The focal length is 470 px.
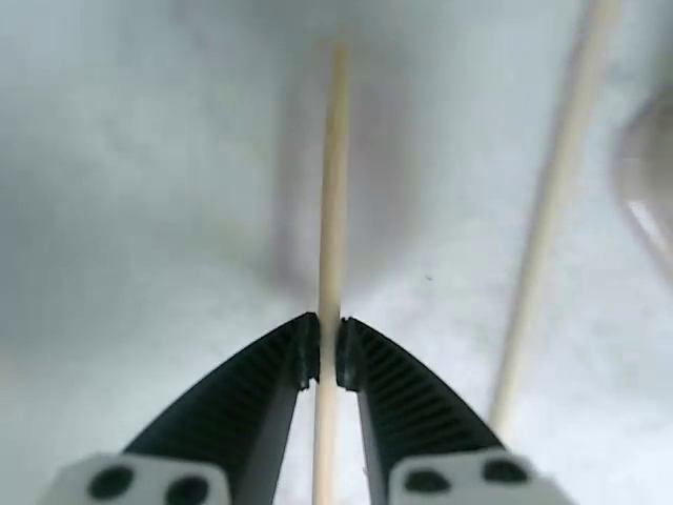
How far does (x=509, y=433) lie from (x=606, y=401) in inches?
1.40

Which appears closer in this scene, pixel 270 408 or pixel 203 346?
pixel 270 408

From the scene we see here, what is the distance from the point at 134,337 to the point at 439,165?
0.11 meters

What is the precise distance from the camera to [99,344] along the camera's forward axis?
151mm

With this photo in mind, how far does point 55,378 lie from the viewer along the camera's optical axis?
0.15 meters

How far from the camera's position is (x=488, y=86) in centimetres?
13.6

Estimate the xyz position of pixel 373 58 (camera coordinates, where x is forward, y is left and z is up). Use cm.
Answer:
(13.2, -0.8, 5.4)

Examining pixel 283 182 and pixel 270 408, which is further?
pixel 283 182

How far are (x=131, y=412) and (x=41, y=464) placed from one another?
0.04 m

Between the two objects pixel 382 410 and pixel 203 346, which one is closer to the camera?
pixel 382 410

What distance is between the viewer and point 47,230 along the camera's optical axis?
0.457ft

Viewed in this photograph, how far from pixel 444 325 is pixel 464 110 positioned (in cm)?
6.8

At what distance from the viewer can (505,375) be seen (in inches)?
6.40

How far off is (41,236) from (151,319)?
0.130 feet

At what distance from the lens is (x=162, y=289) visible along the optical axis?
0.484ft

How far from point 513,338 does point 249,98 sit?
11.3cm

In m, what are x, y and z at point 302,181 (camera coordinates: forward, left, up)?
(0.141, 0.013, 0.021)

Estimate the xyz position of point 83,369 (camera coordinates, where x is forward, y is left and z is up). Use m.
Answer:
(0.154, 0.085, -0.038)

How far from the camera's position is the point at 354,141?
0.454 feet

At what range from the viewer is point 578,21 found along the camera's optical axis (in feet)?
0.43

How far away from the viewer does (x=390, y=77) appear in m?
0.13
